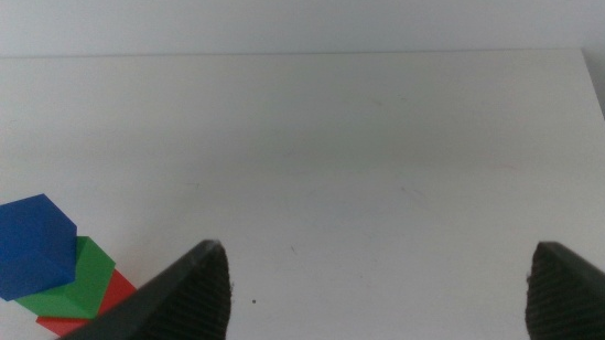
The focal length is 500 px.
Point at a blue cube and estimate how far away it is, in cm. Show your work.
Position in the image: (38, 230)
Opposite edges: (38, 195), (38, 291)
Apparent size = 291 - 195 = 96 px
Actual size ≈ 7.2 cm
Distance = focal length * actual size / apparent size = 500 * 7.2 / 96 = 37.5 cm
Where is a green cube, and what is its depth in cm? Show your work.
Position in the image: (72, 300)
Opposite edges: (47, 316), (107, 255)
Apparent size = sqrt((107 - 47)^2 + (316 - 255)^2) = 86 px
Actual size ≈ 6.6 cm
Distance = focal length * actual size / apparent size = 500 * 6.6 / 86 = 38.4 cm
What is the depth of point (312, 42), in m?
0.66
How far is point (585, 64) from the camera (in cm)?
63.3
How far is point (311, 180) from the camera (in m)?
0.54
